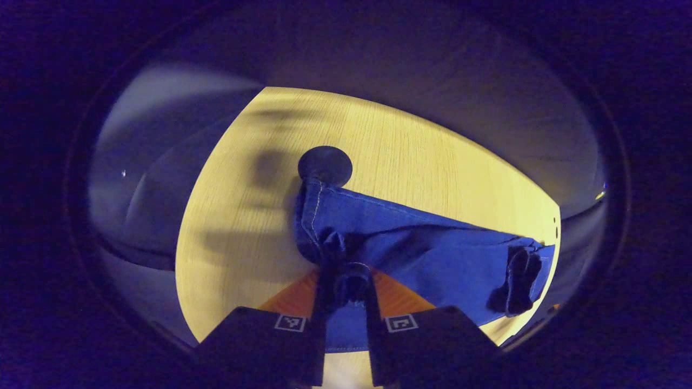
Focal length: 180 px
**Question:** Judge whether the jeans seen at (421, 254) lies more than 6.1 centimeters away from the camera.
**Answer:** Yes.

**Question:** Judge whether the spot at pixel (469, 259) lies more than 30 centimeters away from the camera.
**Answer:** No.

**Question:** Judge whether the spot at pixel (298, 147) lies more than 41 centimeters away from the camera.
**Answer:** No.

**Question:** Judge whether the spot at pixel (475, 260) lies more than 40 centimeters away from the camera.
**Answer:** No.

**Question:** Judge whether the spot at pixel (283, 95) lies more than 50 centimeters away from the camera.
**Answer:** No.

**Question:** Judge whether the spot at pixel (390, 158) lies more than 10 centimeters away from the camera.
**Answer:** Yes.

